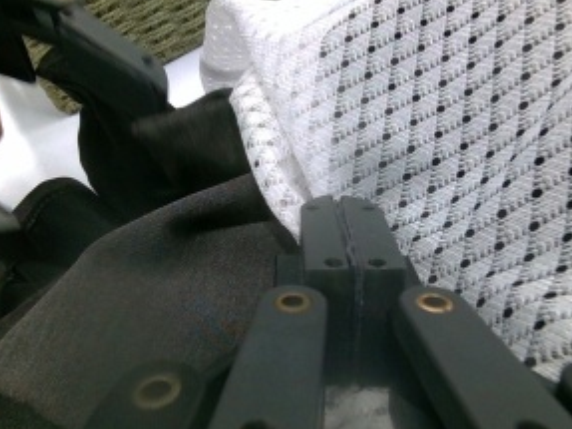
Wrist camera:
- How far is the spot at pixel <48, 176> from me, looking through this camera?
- 28.6 centimeters
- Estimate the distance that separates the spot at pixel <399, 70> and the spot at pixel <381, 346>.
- 8.2 centimeters
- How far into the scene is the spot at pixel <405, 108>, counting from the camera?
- 12.4 centimeters
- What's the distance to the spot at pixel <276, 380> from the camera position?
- 5.5 centimeters
